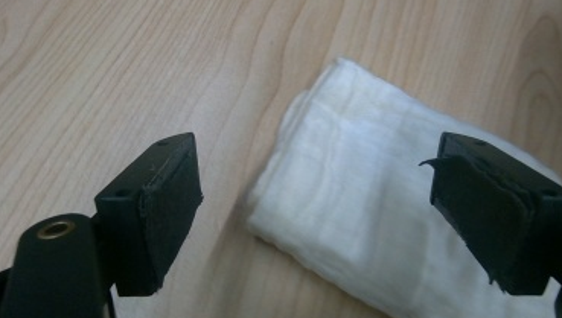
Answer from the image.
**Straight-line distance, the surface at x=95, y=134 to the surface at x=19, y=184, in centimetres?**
3.2 cm.

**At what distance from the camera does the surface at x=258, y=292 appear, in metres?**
0.113 m.

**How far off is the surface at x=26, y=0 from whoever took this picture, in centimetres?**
15.8 cm.

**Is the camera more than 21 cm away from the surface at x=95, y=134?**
No.

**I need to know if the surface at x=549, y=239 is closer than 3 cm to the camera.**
No.

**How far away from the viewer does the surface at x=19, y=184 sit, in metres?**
0.126 m.

